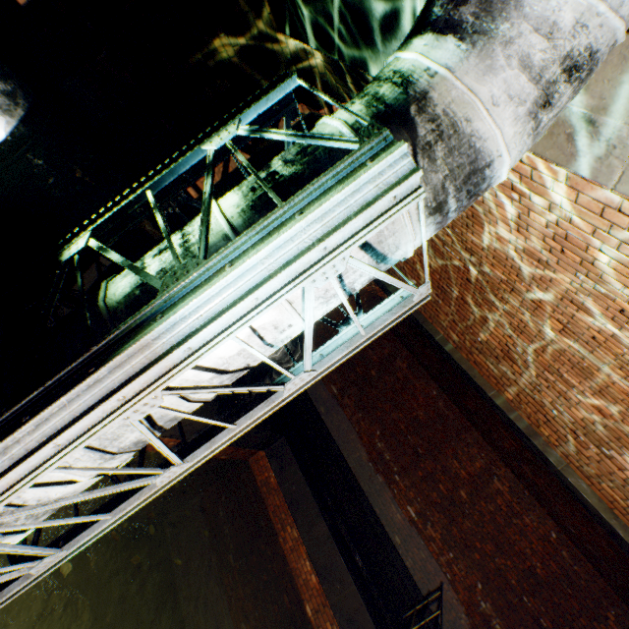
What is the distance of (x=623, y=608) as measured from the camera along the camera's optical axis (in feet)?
22.5

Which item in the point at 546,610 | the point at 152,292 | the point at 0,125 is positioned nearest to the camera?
the point at 152,292

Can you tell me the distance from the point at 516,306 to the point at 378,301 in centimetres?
716

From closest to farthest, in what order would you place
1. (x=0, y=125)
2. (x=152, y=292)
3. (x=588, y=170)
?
(x=152, y=292)
(x=588, y=170)
(x=0, y=125)

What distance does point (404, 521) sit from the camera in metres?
8.84

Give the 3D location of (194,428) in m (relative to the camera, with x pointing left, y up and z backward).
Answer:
(2.27, -2.16, -5.93)

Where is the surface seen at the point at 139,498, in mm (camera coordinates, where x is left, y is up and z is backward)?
(751, -789, -1347)

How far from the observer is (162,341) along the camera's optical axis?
828mm

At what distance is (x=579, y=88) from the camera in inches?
40.9

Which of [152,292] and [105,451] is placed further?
[105,451]

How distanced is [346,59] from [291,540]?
359 inches

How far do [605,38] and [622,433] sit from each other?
158 inches

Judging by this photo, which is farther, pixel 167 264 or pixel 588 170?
pixel 588 170

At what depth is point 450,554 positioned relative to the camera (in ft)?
26.9

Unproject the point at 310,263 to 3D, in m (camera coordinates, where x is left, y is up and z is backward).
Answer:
(0.01, 0.14, -0.86)

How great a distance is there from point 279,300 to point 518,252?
297 centimetres

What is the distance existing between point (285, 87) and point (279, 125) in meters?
4.60

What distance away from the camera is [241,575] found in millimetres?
7656

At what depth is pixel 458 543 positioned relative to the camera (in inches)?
324

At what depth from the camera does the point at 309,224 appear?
2.65 ft

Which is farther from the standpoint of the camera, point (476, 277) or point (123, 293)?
point (476, 277)

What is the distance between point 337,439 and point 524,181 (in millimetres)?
9716

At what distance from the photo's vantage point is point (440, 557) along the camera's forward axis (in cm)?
824
